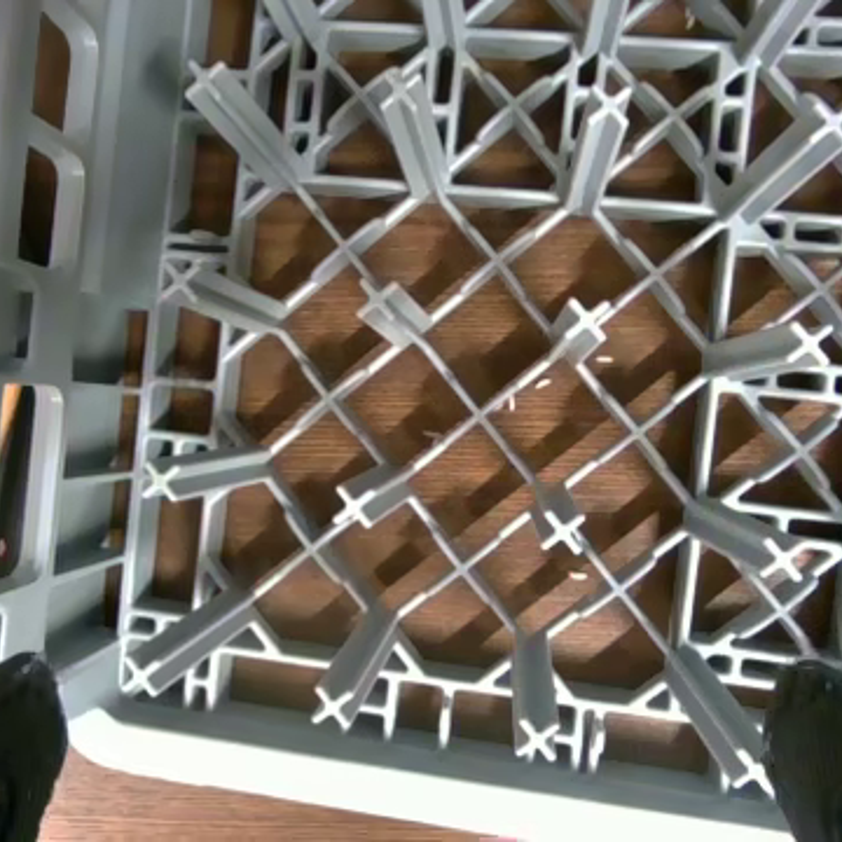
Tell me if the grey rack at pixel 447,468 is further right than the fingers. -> Yes.
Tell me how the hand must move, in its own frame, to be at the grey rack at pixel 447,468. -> Right 0.4 inches / down 2.5 inches / forward 7.1 inches.
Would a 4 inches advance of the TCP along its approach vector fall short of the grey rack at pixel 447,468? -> Yes.
